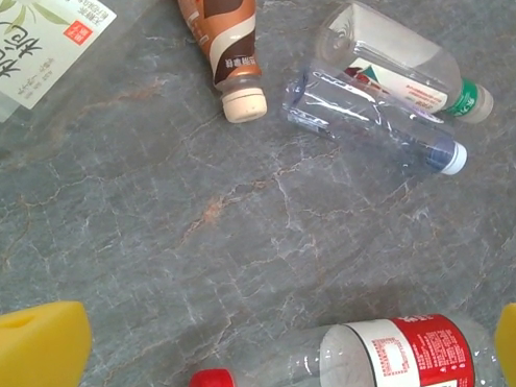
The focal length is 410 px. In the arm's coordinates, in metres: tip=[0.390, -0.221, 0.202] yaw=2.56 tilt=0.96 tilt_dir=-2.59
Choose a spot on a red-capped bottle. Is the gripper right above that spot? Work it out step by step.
Red-capped bottle: pixel (374, 368)
Spot straight below the gripper: (134, 332)
Offset right in the picture ≈ 0.131 m
Offset up in the picture ≈ -0.021 m
Picture right, in the arm's axes = (cos(yaw), sin(yaw)) = (cos(2.56), sin(2.56)) = (-0.836, 0.549)
Picture up, in the arm's axes = (-sin(yaw), cos(yaw)) = (-0.549, -0.836)
Move = offset right × picture right + offset up × picture up = 0.131 × (-0.836, 0.549) + (-0.021) × (-0.549, -0.836) = (-0.098, 0.089) m
Target = tip + move = (0.390, -0.221) + (-0.098, 0.089) = (0.292, -0.132) m
Distance to move = √((-0.098)² + 0.089²) = 0.132 m
Lined up (within 0.02 m)? 0.132 ≥ 0.02, so no
